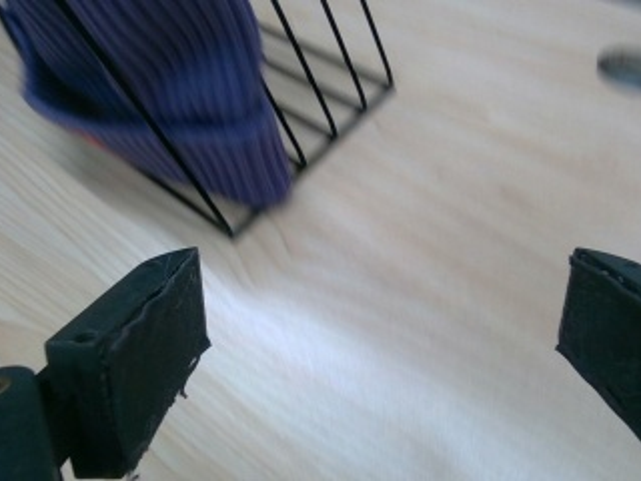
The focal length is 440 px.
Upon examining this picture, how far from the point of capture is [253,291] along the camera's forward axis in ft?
0.760

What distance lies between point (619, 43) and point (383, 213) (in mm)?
253

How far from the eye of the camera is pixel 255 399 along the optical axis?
7.93 inches

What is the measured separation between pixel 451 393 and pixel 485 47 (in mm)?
269

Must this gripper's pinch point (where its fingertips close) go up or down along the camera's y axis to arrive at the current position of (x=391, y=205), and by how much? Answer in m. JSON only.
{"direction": "up", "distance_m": 0.029}

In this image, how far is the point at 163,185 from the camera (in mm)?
276

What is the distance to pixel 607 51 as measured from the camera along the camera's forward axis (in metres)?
0.321

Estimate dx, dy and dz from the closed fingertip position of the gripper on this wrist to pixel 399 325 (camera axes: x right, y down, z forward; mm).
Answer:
(24, 34, 104)

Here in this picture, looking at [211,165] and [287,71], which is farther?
[287,71]

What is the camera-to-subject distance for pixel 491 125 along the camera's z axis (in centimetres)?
28.6

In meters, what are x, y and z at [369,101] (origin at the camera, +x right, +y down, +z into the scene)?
(0.035, -0.098, 0.305)

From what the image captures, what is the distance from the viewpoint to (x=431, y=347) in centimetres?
20.8

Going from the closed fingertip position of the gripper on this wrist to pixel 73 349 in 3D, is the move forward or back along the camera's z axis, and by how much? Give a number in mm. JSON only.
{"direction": "back", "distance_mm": 50}

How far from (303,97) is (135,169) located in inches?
4.86

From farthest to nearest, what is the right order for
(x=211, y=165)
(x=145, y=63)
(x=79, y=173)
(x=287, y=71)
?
(x=287, y=71), (x=79, y=173), (x=211, y=165), (x=145, y=63)

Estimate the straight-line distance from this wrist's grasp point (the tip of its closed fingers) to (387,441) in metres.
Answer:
0.111

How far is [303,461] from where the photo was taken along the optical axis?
7.32 inches

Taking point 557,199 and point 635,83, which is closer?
point 557,199

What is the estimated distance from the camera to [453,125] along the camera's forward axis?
0.288 m

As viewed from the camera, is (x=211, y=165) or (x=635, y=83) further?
(x=635, y=83)

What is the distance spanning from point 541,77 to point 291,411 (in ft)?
0.943

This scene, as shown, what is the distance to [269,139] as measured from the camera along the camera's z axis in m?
0.215

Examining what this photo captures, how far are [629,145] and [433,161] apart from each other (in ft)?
0.425

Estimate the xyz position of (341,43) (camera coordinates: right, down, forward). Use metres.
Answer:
(0.015, -0.141, 0.309)

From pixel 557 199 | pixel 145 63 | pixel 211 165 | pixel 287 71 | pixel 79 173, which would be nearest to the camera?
pixel 145 63

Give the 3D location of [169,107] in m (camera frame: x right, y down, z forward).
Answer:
(-0.070, -0.062, 0.207)

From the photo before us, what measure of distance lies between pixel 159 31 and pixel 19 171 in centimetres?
17.5
